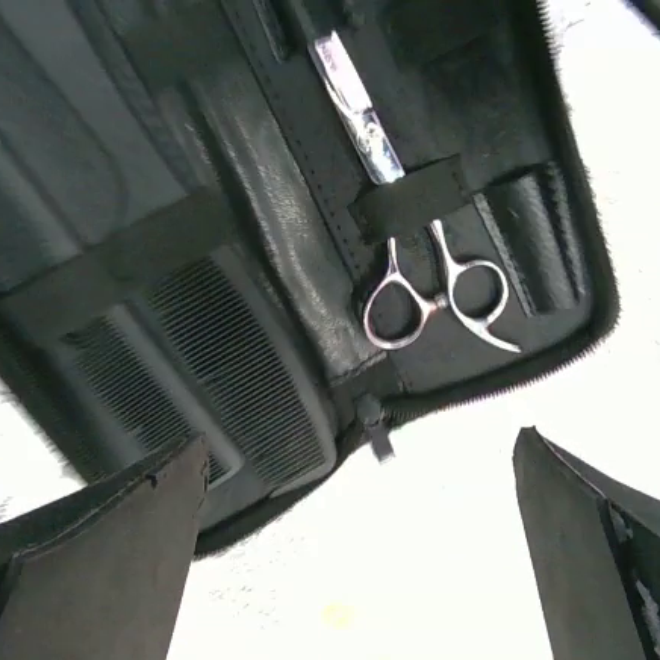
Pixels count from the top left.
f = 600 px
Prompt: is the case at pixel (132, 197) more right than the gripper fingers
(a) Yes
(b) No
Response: b

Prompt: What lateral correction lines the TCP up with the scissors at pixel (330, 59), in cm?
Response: Left: 1.0 cm.

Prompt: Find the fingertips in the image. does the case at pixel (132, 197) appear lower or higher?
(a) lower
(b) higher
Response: b

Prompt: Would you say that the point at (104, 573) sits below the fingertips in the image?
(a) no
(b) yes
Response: b

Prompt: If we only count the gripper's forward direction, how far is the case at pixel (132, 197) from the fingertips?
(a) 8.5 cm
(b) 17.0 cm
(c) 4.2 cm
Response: a

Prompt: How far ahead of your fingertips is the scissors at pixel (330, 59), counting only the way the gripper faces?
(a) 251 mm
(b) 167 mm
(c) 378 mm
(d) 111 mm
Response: d

